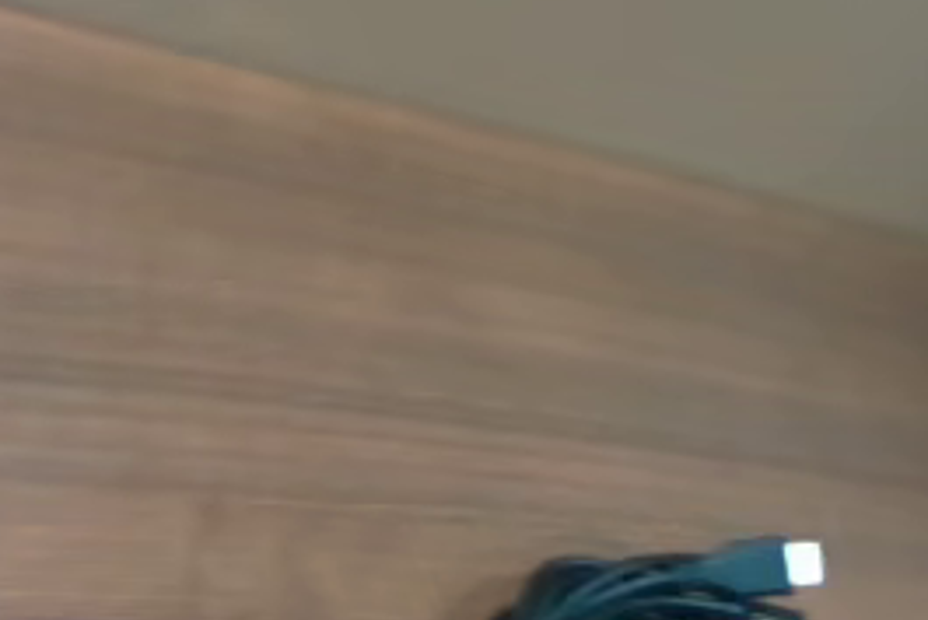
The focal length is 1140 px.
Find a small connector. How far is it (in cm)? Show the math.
Location: (765, 569)
Endpoints: (691, 565), (824, 565)
Apparent span = 824 - 691 = 133 px
Physical span ≈ 4.8 cm
Distance from the camera = focal length · physical span / apparent span = 1140 · 4.8 / 133 = 41.1 cm
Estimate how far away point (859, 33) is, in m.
0.668
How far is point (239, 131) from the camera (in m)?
0.555
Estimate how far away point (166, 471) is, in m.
0.389
